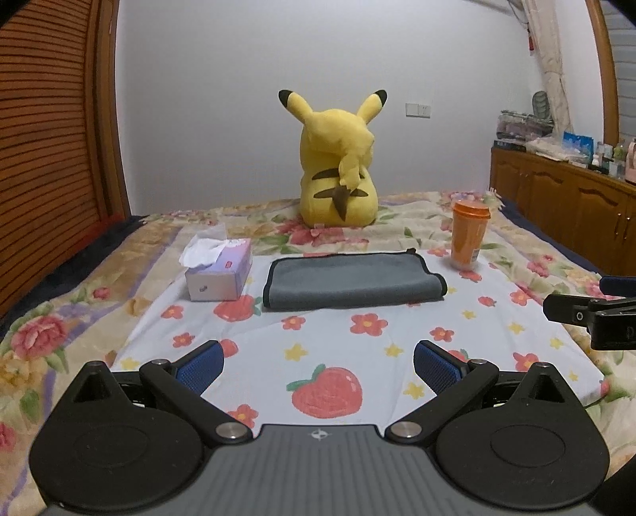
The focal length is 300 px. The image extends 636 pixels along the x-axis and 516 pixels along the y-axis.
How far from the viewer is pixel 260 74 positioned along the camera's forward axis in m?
1.446

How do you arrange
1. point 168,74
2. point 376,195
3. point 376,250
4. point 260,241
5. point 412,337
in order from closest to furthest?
point 412,337
point 376,250
point 260,241
point 376,195
point 168,74

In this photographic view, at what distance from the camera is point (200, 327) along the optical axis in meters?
0.414

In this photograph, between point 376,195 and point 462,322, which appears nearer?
point 462,322

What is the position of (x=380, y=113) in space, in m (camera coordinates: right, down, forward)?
(0.366, -1.004, 1.618)

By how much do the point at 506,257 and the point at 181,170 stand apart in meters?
1.815

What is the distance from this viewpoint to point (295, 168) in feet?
5.711

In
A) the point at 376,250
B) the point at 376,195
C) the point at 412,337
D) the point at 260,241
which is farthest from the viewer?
the point at 376,195

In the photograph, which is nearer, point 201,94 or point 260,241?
point 260,241

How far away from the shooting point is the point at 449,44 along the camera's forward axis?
1377mm

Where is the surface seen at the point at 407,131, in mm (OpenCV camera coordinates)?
(549, -915, 1676)

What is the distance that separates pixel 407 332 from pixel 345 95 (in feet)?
5.396

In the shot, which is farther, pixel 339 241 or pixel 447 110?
pixel 447 110

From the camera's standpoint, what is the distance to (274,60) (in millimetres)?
1411

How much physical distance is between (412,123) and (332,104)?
20.66 inches

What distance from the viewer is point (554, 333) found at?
356 millimetres

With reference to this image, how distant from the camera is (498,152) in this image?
1659 mm

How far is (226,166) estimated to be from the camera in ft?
5.548

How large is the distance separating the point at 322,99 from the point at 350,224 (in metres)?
1.168

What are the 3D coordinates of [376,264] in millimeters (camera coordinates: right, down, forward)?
(106, -21, 570)

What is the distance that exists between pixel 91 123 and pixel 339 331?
0.982 meters

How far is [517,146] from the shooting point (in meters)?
1.458

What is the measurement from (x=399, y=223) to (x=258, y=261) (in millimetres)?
457
